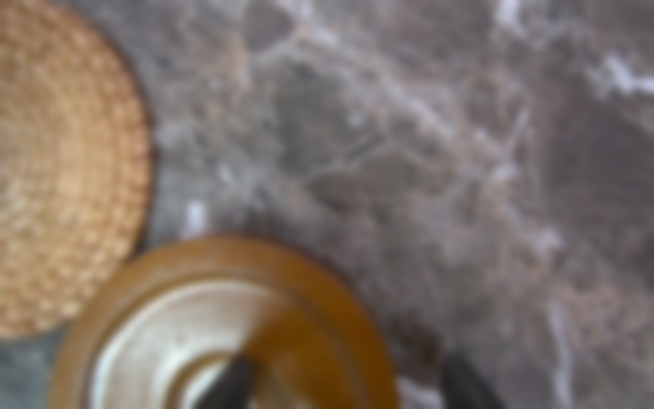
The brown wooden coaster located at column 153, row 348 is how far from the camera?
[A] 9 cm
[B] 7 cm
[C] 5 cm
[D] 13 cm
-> A
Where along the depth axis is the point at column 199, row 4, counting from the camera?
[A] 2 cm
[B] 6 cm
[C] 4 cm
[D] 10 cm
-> D
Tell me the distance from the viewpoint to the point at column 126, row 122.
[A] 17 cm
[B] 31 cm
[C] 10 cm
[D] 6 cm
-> C
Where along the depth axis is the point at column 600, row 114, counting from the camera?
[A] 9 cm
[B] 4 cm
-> A
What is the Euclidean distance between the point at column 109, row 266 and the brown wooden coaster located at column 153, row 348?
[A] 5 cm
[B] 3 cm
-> B
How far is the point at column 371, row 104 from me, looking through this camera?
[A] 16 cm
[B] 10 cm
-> B
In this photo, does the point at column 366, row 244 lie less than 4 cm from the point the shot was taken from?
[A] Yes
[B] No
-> B
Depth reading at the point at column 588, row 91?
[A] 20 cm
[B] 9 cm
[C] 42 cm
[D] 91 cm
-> B
